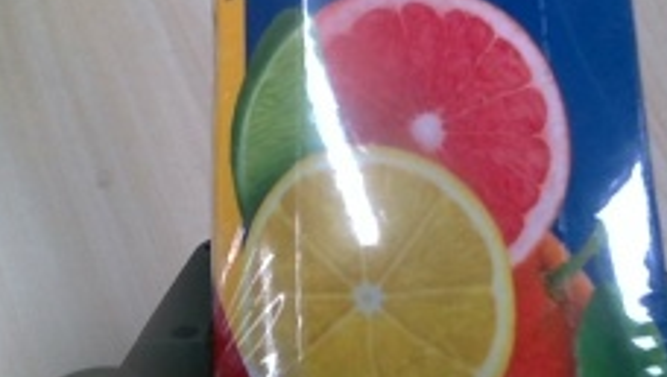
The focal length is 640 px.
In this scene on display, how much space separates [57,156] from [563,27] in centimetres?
17.8

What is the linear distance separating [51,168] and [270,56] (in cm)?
15.7

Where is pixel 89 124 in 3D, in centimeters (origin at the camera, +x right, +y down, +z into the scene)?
(-8.0, -2.1, 21.3)

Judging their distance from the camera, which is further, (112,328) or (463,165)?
(112,328)

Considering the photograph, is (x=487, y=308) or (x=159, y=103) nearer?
(x=487, y=308)

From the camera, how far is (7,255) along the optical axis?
0.20 m

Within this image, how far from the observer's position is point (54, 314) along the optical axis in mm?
199

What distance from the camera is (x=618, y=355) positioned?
71 mm

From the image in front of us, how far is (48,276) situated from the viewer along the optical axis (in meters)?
0.20

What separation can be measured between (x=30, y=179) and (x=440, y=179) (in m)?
0.18

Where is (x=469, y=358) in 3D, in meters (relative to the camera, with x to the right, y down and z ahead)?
(0.015, 0.019, 0.070)

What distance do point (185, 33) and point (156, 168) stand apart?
4.7 cm

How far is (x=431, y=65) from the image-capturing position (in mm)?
79

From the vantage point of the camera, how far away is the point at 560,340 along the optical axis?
0.232 feet

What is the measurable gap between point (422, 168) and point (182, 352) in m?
0.04

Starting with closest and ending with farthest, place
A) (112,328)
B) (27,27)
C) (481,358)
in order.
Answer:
(481,358), (112,328), (27,27)

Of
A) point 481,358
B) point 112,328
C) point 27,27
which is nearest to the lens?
point 481,358

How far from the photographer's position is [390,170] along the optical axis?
75mm

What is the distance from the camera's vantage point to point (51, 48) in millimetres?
222

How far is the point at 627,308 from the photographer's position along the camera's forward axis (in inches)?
2.84

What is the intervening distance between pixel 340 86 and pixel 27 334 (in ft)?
0.54

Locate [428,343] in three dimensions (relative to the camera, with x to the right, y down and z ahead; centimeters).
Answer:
(1.1, 1.8, 7.0)
